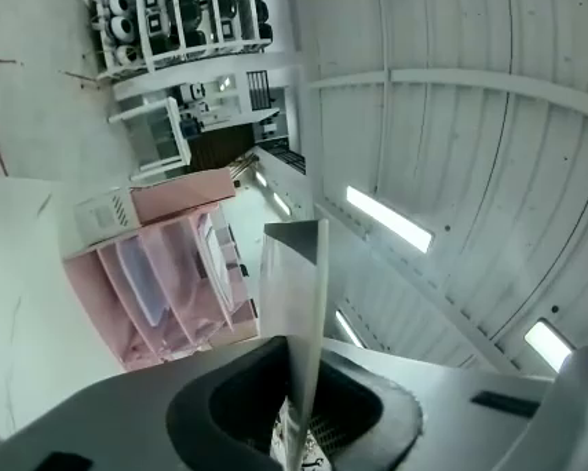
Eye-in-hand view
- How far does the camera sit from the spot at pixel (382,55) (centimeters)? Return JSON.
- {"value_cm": 168}
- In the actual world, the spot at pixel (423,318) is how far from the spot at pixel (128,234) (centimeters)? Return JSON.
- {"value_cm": 301}
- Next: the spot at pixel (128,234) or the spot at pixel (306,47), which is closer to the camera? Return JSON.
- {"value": "spot at pixel (128,234)"}
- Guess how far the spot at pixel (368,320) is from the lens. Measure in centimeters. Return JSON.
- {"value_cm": 367}
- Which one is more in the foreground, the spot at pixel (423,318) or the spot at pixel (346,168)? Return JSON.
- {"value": "spot at pixel (423,318)"}
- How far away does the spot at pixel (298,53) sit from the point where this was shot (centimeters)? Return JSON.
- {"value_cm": 248}
